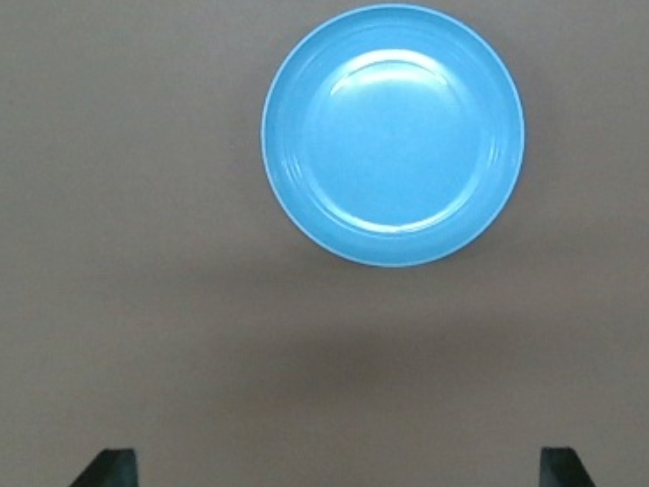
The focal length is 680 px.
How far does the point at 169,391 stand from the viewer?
58.8cm

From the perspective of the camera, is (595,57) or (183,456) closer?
(595,57)

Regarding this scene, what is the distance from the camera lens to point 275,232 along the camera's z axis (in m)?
0.553

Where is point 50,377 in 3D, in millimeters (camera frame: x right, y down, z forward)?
(-227, 110, 593)

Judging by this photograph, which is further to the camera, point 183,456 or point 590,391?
point 183,456

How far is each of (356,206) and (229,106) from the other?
0.414ft

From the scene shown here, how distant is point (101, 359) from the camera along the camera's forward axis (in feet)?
1.925

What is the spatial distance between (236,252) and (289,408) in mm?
139

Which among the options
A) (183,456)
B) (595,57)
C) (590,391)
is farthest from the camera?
(183,456)

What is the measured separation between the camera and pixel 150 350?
582 millimetres

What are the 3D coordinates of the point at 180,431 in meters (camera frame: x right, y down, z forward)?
(-0.120, 0.157, 0.595)

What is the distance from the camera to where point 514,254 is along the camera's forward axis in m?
0.542

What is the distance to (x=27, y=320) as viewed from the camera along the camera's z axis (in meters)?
0.585

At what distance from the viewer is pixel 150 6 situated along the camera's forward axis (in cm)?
52.5

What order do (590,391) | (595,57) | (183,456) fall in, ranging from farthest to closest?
(183,456) > (590,391) > (595,57)

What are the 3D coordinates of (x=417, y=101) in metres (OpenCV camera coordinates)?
(0.072, -0.110, 0.517)

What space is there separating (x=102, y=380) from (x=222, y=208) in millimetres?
179

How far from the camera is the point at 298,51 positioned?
50.3 cm

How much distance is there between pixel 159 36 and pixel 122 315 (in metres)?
0.227

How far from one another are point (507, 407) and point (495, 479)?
6.6cm

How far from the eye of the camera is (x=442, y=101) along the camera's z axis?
515 mm

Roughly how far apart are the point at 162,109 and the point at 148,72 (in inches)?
1.18

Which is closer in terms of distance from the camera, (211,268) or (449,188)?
(449,188)
